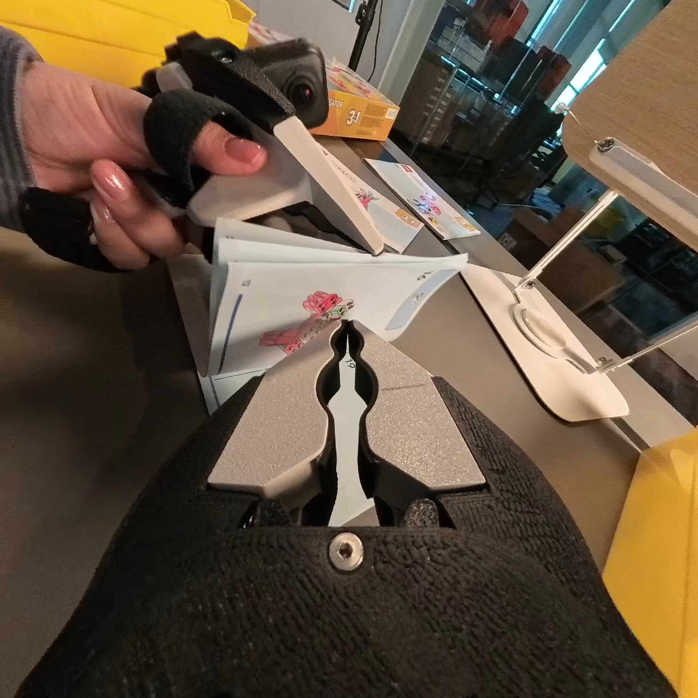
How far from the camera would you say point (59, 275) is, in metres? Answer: 0.163 metres
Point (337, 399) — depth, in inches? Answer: 7.4 inches
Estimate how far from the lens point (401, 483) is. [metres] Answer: 0.067 metres
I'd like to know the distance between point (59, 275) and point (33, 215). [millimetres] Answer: 50 millimetres
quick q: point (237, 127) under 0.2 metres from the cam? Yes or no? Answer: yes
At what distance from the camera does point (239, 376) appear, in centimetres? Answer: 17.0 centimetres
